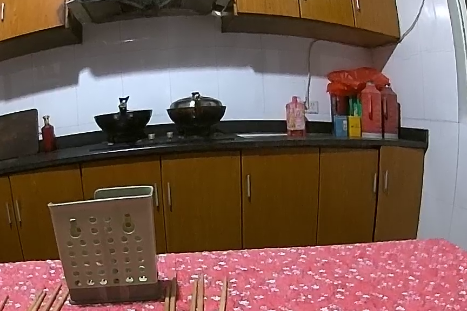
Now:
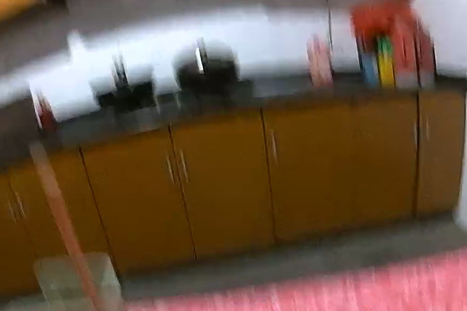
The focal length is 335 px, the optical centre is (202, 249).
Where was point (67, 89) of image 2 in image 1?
[70, 111]
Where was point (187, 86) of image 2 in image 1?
[178, 120]
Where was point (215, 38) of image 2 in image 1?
[207, 84]
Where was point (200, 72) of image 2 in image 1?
[191, 108]
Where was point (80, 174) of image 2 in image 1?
[76, 185]
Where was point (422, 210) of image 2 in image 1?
hidden
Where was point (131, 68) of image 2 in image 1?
[131, 97]
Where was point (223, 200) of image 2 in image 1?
[199, 224]
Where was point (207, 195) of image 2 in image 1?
[185, 219]
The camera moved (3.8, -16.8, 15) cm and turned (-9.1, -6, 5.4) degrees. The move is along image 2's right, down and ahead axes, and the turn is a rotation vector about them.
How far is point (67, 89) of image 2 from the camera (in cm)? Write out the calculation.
In image 1: (70, 111)
Lens distortion: too large to triangulate
Depth by eye ≈ 162.5 cm
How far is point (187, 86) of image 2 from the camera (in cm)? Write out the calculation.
In image 1: (178, 120)
Lens distortion: too large to triangulate
Depth by eye ≈ 143.7 cm
